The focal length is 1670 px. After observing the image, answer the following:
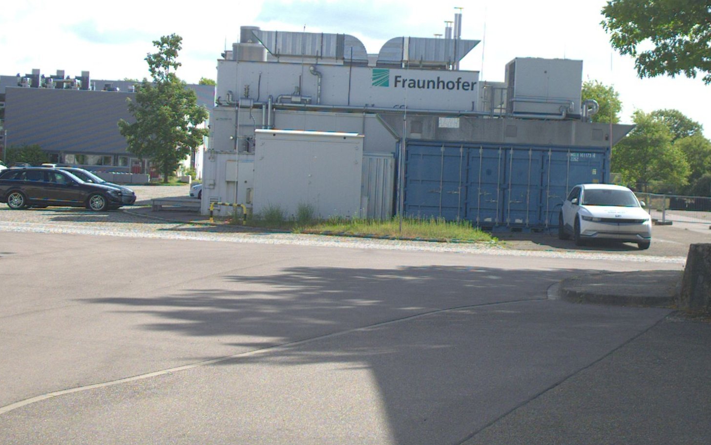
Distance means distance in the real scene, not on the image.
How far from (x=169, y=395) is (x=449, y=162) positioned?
37.1 m

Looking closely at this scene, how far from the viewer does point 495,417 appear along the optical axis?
1062 centimetres

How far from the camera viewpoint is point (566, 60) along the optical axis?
5433cm

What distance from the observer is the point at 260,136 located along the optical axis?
54204mm

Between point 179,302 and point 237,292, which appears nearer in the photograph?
point 179,302

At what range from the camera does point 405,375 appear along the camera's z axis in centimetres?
1316

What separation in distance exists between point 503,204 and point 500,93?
35.4 ft

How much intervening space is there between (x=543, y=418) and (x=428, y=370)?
280 centimetres

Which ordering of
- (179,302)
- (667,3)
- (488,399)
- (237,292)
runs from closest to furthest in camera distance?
(488,399)
(179,302)
(237,292)
(667,3)

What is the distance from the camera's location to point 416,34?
2163 inches

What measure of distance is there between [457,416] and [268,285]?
11.1 metres

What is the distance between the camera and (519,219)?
48.5 metres

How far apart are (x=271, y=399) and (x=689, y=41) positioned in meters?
20.6

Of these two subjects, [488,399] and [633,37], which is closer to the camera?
[488,399]

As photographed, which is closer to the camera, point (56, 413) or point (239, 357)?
point (56, 413)

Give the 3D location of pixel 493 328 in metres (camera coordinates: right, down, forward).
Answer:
(1.44, 1.10, 17.54)

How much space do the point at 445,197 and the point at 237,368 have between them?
1382 inches

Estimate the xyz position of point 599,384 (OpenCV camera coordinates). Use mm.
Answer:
(1840, 1210, 12664)

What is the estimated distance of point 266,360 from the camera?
14207mm

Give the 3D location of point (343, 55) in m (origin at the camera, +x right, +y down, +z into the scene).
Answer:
(-0.42, -5.45, 54.86)

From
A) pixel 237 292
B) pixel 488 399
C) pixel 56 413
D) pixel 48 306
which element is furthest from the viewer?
pixel 237 292

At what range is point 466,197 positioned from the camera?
159 feet

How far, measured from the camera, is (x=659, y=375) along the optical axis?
529 inches
